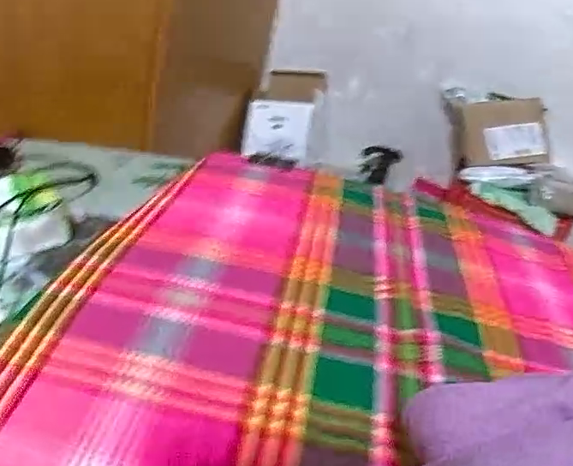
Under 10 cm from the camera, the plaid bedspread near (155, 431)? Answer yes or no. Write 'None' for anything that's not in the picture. No
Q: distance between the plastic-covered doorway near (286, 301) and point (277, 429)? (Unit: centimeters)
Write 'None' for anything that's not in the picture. None
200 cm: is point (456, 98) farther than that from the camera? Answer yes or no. No
